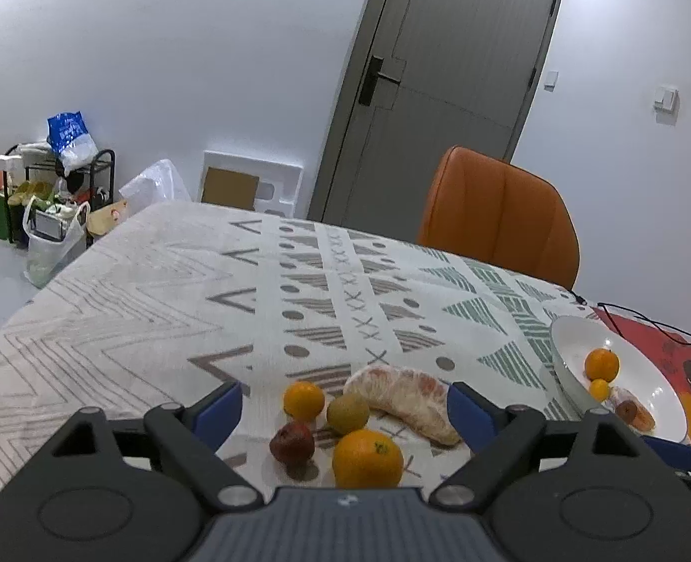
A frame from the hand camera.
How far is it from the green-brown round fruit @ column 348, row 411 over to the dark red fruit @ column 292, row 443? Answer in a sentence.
A straight line from the green-brown round fruit @ column 348, row 411 to the dark red fruit @ column 292, row 443 would be 0.042m long.
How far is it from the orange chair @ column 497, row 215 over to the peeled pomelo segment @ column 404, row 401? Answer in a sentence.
A straight line from the orange chair @ column 497, row 215 to the peeled pomelo segment @ column 404, row 401 would be 0.701m long.
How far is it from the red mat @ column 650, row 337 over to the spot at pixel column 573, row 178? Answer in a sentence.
A straight line from the red mat @ column 650, row 337 to the spot at pixel column 573, row 178 would be 0.892m long.
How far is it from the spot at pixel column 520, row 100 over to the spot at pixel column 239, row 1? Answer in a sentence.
A straight line from the spot at pixel column 520, row 100 to the spot at pixel column 239, row 1 would be 1.385m long.
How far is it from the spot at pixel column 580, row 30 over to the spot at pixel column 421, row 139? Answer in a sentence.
A straight line from the spot at pixel column 580, row 30 to the spot at pixel column 421, row 139 would be 0.979m long.
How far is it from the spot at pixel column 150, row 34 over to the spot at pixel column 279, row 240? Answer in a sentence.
A straight line from the spot at pixel column 150, row 34 to the spot at pixel column 279, row 240 would be 1.565m long.
